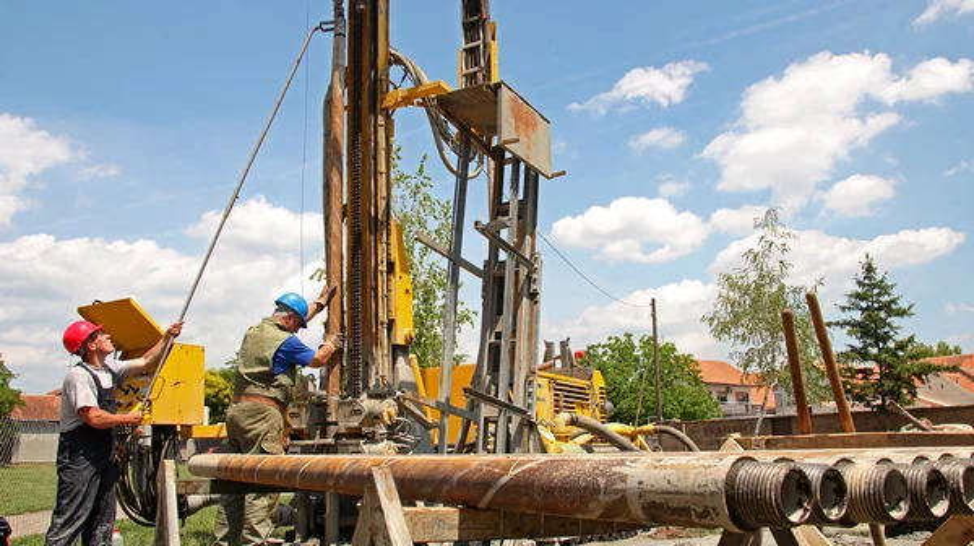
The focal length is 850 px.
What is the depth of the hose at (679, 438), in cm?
600.8
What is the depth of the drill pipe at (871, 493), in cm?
218.9
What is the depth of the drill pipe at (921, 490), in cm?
229.5
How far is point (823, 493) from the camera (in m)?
2.150
